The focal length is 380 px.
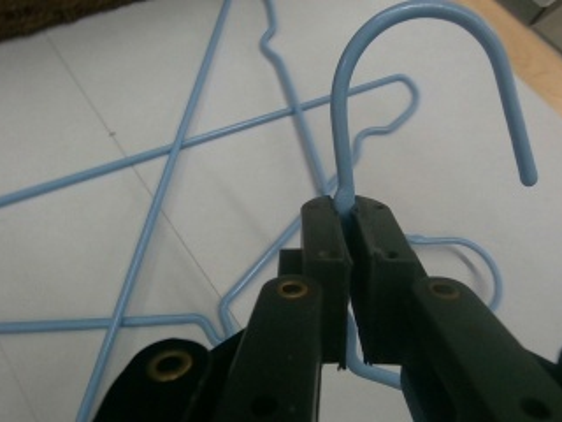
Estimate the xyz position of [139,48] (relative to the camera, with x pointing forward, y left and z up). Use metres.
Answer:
(0.265, 0.096, 0.110)

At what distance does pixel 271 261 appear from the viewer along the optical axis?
21.4 cm

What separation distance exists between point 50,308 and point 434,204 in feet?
0.735

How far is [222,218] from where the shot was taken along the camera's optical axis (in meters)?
0.221

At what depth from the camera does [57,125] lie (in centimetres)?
23.2

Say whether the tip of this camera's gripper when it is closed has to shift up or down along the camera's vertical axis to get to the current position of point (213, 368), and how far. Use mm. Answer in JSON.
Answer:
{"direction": "down", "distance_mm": 18}

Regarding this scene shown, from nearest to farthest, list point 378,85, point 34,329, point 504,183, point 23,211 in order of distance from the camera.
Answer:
point 34,329 < point 23,211 < point 504,183 < point 378,85

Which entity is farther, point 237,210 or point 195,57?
point 195,57

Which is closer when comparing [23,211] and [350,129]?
[23,211]

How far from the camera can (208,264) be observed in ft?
0.686

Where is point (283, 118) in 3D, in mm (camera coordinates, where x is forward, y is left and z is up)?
(257, -2, 62)

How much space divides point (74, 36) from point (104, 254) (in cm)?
15.6

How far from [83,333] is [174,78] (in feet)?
0.540

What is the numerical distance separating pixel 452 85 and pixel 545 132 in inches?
3.23

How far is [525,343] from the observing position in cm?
21.2

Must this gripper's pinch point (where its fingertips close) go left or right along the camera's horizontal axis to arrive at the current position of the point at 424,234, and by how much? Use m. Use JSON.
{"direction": "right", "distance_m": 0.073}

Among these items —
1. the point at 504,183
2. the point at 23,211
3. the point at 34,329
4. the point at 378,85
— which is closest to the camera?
the point at 34,329

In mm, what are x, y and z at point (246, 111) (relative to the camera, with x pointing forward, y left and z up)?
(255, 22, 66)

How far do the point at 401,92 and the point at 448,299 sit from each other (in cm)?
24.9

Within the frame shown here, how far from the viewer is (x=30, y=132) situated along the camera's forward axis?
22.8 centimetres

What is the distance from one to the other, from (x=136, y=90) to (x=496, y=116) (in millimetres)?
262

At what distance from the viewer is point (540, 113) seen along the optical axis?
29.3 centimetres

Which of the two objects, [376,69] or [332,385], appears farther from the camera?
[376,69]

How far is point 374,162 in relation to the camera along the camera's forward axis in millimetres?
252

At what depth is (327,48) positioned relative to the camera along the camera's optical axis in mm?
290

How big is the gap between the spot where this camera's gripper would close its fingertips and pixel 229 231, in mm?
117

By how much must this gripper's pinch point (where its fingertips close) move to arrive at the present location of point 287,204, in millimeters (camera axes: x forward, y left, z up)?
(119, 12, 10)
